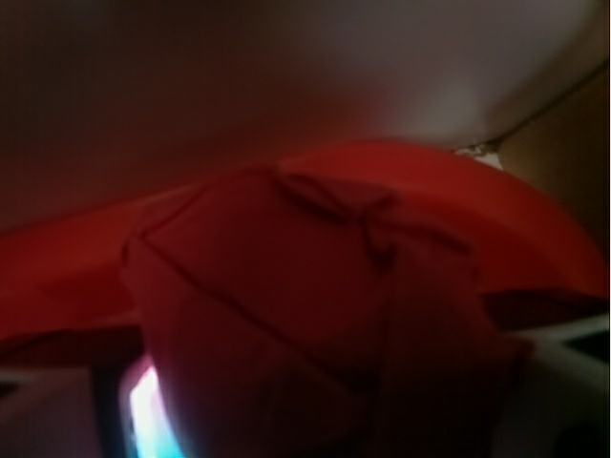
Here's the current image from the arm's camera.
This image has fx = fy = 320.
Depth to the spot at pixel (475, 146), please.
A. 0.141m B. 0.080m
B. 0.080m
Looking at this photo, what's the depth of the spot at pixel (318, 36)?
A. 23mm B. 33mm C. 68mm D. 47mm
B. 33mm
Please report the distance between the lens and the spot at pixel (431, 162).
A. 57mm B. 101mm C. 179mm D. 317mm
A. 57mm
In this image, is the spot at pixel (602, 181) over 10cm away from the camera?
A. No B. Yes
A. No
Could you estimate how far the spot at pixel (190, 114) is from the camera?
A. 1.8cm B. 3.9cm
B. 3.9cm
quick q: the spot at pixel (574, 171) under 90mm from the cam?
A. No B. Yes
B. Yes
